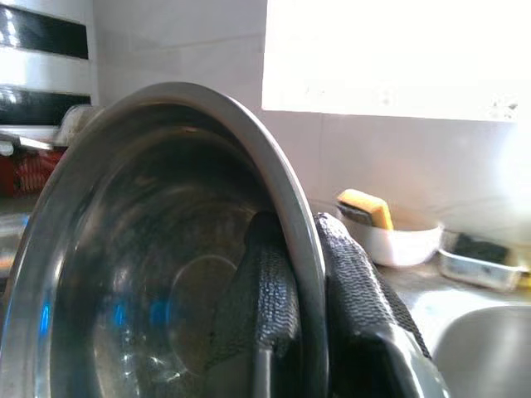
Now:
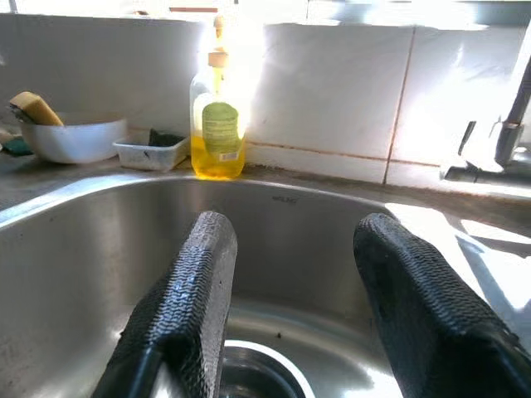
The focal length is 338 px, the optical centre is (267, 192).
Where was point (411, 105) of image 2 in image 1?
out of view
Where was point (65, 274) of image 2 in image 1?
out of view
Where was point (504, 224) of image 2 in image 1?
out of view
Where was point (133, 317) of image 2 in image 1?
on the gripper
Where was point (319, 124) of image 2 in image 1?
out of view
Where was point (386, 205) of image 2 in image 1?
out of view
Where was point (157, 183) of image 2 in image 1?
[510, 310]
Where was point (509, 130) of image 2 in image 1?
out of view
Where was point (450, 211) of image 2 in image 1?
out of view
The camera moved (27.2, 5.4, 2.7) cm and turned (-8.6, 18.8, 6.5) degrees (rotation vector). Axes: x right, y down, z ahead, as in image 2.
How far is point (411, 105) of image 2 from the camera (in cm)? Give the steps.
Same point in image 1: out of view, so can't triangulate
Estimated depth: about 39.9 cm
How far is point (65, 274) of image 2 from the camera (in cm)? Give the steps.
Same point in image 1: out of view, so can't triangulate
Estimated depth: about 34.5 cm
